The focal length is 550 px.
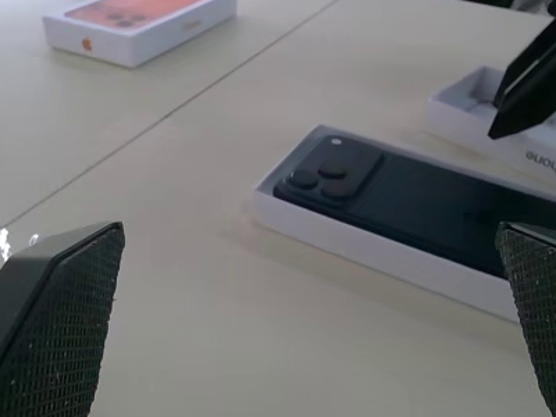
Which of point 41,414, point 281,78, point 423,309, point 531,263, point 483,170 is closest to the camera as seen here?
point 41,414

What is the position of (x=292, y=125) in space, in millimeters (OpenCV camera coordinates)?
(10, -57, 376)

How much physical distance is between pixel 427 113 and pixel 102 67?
0.840 ft

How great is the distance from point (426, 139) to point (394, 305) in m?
0.160

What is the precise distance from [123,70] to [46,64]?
63 millimetres

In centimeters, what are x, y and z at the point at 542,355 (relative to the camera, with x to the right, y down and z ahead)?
(4.2, 2.3, 8.9)

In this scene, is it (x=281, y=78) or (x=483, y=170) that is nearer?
(x=483, y=170)

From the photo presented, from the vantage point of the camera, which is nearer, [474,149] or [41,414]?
[41,414]

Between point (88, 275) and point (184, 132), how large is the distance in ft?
0.930

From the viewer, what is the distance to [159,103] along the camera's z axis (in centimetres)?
39.0

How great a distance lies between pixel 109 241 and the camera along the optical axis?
9.6 centimetres

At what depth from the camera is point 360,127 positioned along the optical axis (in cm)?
38.0

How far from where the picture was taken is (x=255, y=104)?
0.399 meters

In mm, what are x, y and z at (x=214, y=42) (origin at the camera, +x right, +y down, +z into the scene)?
(-58, -152, 492)

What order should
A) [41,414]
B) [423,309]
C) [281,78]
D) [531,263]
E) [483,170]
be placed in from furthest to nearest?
1. [281,78]
2. [483,170]
3. [423,309]
4. [531,263]
5. [41,414]

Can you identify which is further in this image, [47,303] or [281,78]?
[281,78]

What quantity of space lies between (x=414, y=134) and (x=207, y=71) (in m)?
0.175

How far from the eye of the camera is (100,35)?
42.4 centimetres

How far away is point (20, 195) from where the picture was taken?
294 mm

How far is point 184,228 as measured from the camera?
28.1cm

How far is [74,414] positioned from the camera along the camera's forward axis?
0.078 m

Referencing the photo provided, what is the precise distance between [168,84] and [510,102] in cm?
24.3

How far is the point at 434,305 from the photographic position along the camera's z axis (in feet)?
0.827
